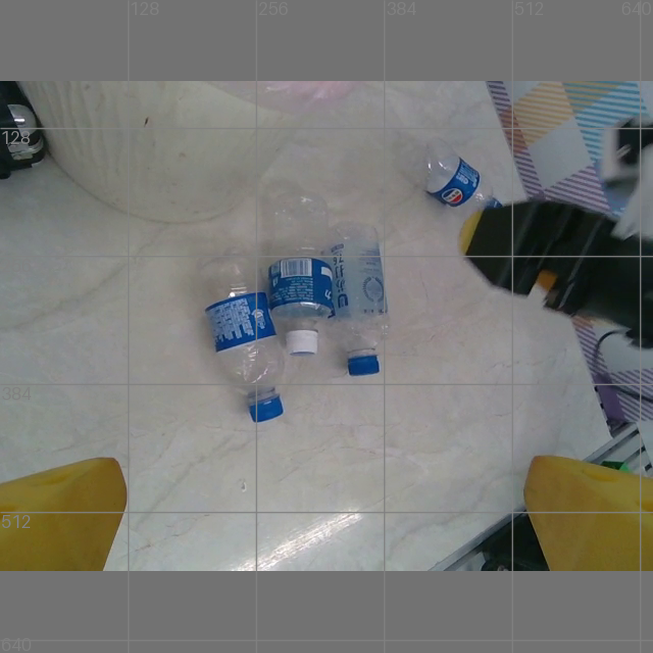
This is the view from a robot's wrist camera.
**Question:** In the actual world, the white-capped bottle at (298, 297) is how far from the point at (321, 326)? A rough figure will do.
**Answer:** 76mm.

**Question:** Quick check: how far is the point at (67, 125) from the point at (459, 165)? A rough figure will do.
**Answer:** 442mm.

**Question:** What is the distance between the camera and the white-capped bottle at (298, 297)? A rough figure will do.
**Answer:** 378mm.

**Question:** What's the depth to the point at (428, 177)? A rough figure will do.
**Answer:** 541mm.

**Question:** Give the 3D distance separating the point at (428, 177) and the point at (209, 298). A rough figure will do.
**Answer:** 342mm.

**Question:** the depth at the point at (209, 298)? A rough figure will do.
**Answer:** 395mm.

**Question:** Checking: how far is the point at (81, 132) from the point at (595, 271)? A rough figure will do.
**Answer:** 354mm.

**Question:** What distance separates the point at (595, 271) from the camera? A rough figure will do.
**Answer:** 243mm.

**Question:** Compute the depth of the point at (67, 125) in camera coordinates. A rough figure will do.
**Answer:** 279mm.

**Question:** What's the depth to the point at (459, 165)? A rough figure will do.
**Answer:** 524mm.

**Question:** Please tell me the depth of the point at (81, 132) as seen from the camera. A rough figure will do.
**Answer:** 278mm.

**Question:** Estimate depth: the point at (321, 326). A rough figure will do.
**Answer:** 445mm.

